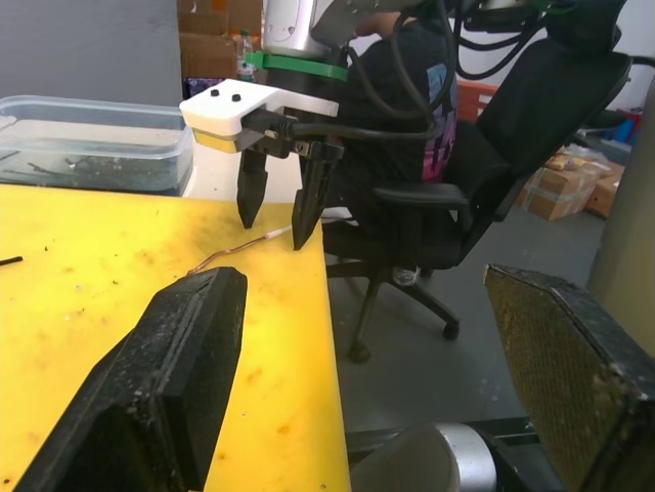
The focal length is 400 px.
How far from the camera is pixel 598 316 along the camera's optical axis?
0.068 metres

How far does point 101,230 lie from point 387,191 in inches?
23.12

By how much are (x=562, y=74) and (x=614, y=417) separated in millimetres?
1028

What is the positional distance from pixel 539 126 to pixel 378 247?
0.442 m

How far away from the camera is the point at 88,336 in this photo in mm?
234

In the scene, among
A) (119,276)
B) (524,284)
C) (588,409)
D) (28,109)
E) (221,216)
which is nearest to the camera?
(588,409)

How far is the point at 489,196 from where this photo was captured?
93.3 cm

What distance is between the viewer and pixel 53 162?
372 mm

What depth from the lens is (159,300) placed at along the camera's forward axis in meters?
0.072

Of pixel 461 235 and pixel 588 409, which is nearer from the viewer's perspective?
pixel 588 409

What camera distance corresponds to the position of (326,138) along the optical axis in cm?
28.3

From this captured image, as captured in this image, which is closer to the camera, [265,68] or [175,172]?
[265,68]

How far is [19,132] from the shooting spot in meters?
0.466

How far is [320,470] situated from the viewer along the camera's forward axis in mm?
188

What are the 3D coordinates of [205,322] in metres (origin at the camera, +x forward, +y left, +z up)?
(0.068, 0.021, -0.013)

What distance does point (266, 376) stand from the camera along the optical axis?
0.227m

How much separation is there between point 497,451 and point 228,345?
32.3 centimetres

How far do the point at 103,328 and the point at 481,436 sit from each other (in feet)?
0.985

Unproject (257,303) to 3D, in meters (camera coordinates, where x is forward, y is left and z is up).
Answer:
(0.276, 0.048, -0.040)

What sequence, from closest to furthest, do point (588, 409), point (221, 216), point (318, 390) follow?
point (588, 409), point (318, 390), point (221, 216)

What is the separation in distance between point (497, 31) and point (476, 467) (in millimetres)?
342

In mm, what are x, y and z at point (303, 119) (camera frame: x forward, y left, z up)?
(288, 17, 90)
